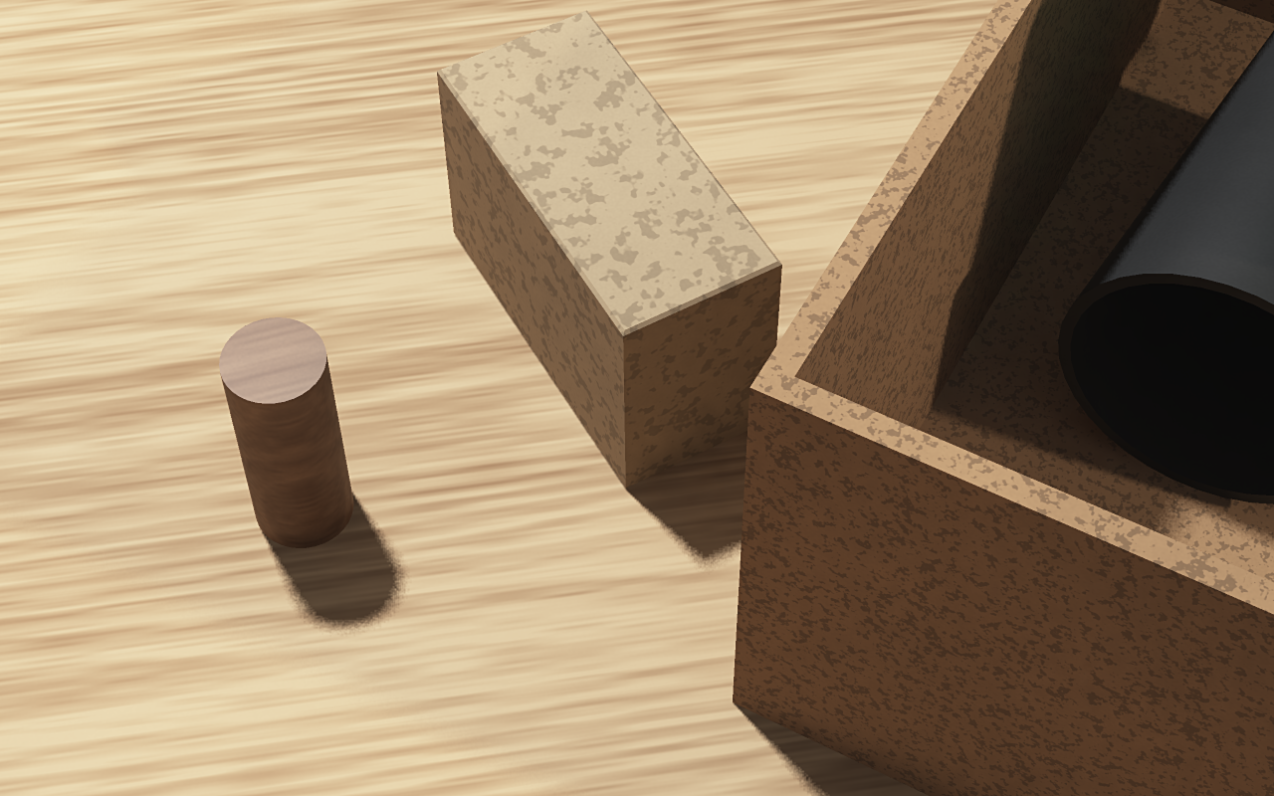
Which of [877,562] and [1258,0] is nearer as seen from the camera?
[877,562]

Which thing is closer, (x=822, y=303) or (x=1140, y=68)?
(x=822, y=303)

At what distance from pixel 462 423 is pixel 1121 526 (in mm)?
205

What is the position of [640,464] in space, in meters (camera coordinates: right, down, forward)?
(0.001, 0.016, 0.566)

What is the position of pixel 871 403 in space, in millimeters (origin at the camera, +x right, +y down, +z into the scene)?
(50, 1, 514)

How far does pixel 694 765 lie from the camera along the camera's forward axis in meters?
0.529

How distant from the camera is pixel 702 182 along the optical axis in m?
0.546

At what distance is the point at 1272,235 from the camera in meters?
0.519

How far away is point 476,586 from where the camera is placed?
55.6 centimetres

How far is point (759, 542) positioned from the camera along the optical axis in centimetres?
48.0

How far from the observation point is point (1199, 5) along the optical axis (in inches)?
25.95

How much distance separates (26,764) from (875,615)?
7.58 inches

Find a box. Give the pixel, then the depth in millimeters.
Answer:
(608, 244), 536 millimeters

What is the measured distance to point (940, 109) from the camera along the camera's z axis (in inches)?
18.89

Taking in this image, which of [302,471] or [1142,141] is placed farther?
[1142,141]

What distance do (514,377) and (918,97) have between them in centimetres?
14.0

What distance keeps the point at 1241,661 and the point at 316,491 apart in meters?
0.217

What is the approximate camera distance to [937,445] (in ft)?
1.419
